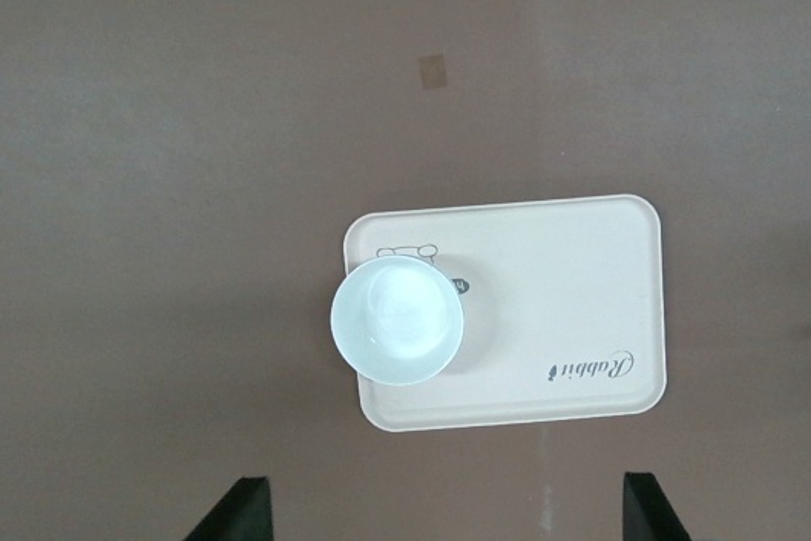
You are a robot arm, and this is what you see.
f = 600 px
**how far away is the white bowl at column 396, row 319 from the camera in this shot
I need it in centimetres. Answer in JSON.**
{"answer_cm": 57.4}

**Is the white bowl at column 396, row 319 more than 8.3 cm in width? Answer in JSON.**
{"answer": true}

